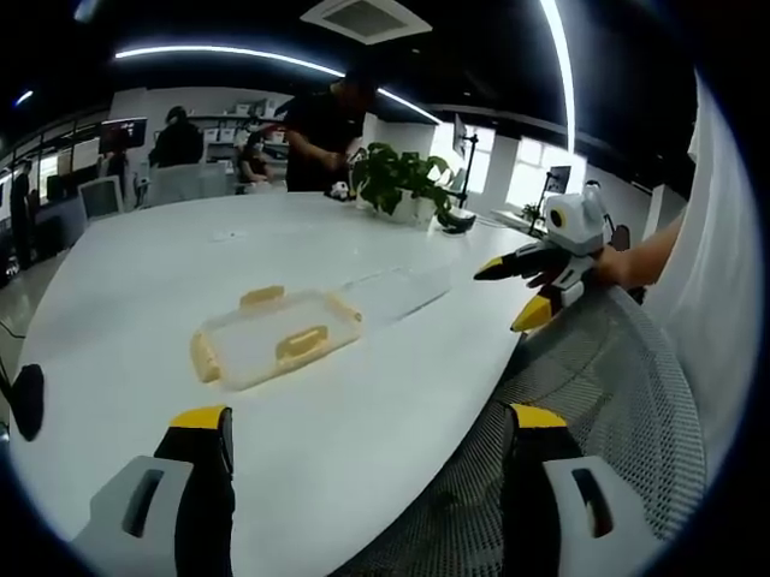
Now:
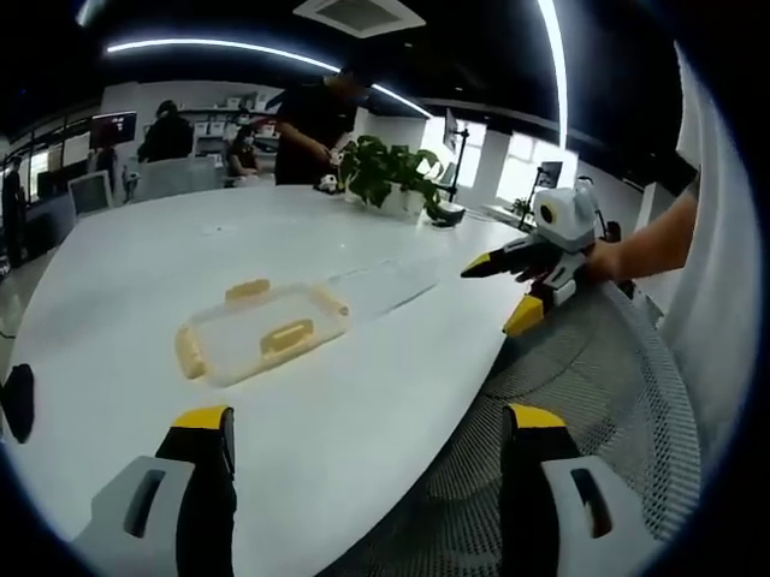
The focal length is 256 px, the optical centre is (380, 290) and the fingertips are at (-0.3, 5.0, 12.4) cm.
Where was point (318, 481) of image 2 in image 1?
[327, 484]
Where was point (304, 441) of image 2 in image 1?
[317, 445]
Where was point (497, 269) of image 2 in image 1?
[509, 273]
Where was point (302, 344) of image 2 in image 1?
[317, 350]
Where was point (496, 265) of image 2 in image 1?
[507, 268]
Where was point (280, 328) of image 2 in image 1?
[296, 334]
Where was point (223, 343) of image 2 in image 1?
[238, 349]
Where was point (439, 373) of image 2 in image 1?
[451, 380]
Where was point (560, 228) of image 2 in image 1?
[569, 233]
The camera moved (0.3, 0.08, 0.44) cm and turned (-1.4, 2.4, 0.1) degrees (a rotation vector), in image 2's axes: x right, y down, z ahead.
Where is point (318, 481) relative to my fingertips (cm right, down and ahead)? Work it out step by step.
In image 1: (327, 484)
Lens distortion: too large to triangulate
Depth by eye: about 13.2 cm
Right of the camera: about -4.2 cm
Down from the camera: about 12.8 cm
From the fingertips = (right, down, depth) - fingertips = (-4.2, 12.8, 13.2) - (-0.3, 5.0, 12.4) = (-3.9, 7.8, 0.8) cm
Between the fingers? no
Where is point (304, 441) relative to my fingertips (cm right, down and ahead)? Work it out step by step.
In image 1: (317, 445)
Lens distortion: too large to triangulate
Depth by eye: about 15.8 cm
Right of the camera: about -5.6 cm
Down from the camera: about 11.1 cm
From the fingertips = (right, down, depth) - fingertips = (-5.6, 11.1, 15.8) - (-0.3, 5.0, 12.4) = (-5.3, 6.1, 3.4) cm
Between the fingers? no
